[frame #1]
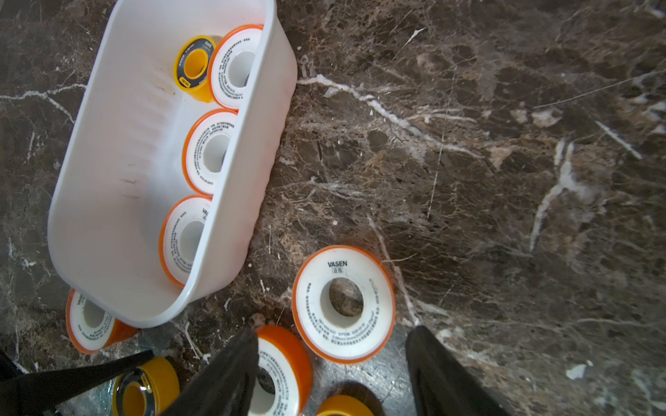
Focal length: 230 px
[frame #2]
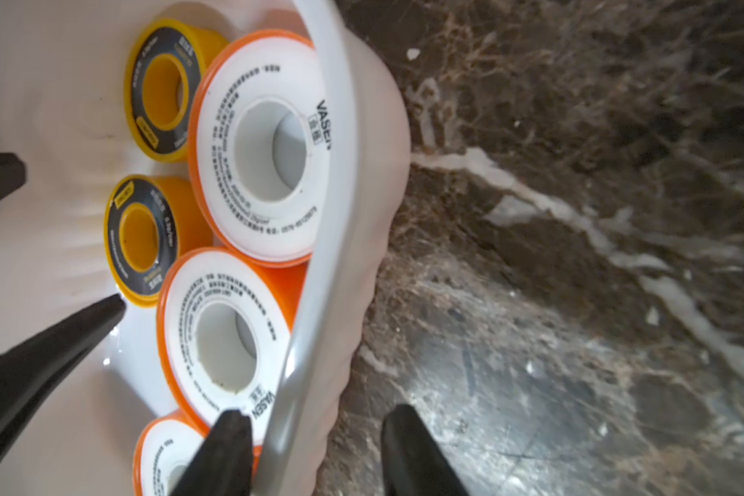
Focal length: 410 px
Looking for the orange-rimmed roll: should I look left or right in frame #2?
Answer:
left
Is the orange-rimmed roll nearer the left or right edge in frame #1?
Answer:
left
